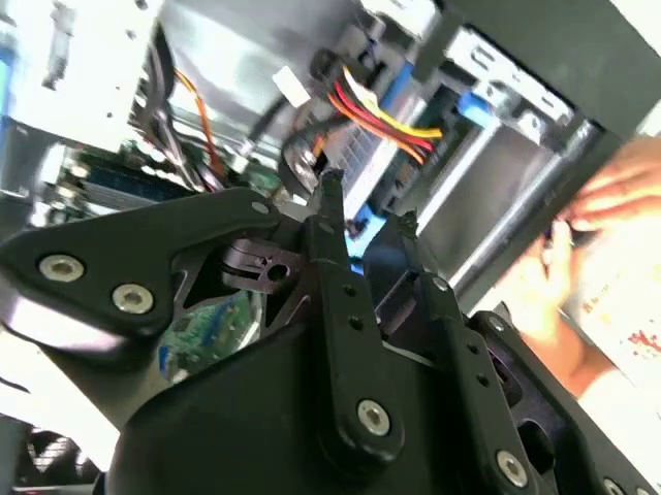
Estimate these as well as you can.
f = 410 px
I need the depth offset of the spot at (351, 145) relative to the spot at (157, 368), please. Answer in centimeters. Format: JSON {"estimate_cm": 17.1}
What distance separates the spot at (266, 158) from the camera (centimeters)? Format: JSON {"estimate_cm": 34.3}
What depth does the camera see the spot at (399, 385) at (centimeters)? Format: JSON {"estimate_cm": 8.2}
Depth check: is the spot at (220, 348) in front of the spot at (301, 179) from the camera's point of view? Format: JSON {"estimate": false}
Please compute the straight-line distance between the spot at (399, 385) and the spot at (266, 158). Answer in centimeters. Format: JSON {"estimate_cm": 28.8}
The spot at (492, 185) — depth (centimeters)? Format: JSON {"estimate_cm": 26.9}
I'm wondering how far the spot at (220, 348) is from the spot at (351, 145). Answer in centimeters. Format: JSON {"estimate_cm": 24.1}
